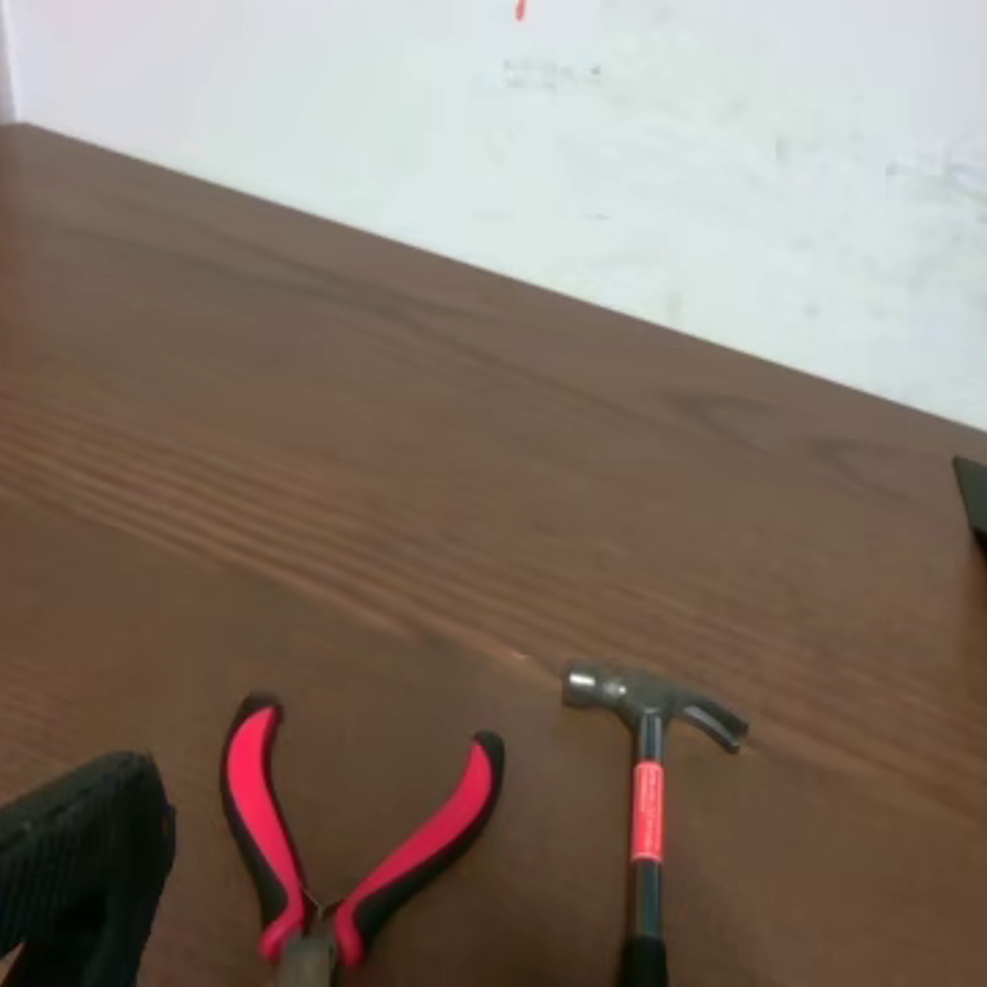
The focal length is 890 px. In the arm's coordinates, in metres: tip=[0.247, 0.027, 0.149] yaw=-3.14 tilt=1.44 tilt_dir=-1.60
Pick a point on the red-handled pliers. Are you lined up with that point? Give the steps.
Red-handled pliers: at (316, 936)
Where the gripper would land, going straight down: below the picture
Error right in the picture: about -0.038 m
Error up in the picture: about 0.066 m
Picture right, in the arm's axes = (cos(yaw), sin(yaw)) = (cos(-3.14), sin(-3.14)) = (-1.000, -0.002)
Picture up, in the arm's axes = (-sin(yaw), cos(yaw)) = (0.002, -1.000)
Move = error right * picture right + error up * picture up = -0.038 * (-1.000, -0.002) + 0.066 * (0.002, -1.000) = (0.038, -0.066) m
Goal = tip + move = (0.247, 0.027) + (0.038, -0.066) = (0.285, -0.039) m
Distance to move = sqrt(0.038^2 + (-0.066)^2) = 0.076 m
Lined up (within 0.02 m)? 0.076 >= 0.02, so no
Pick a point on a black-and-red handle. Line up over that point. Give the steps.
Black-and-red handle: at (451, 832)
Where the gripper would land, going straight down: below the picture
Error right in the picture: about -0.009 m
Error up in the picture: about 0.100 m
Picture right, in the arm's axes = (cos(yaw), sin(yaw)) = (cos(-3.14), sin(-3.14)) = (-1.000, -0.002)
Picture up, in the arm's axes = (-sin(yaw), cos(yaw)) = (0.002, -1.000)
Move = error right * picture right + error up * picture up = -0.009 * (-1.000, -0.002) + 0.100 * (0.002, -1.000) = (0.009, -0.100) m
Goal = tip + move = (0.247, 0.027) + (0.009, -0.100) = (0.256, -0.073) m
Distance to move = sqrt(0.009^2 + (-0.100)^2) = 0.100 m
Lined up before moving (within 0.02 m)? 0.100 >= 0.02, so no
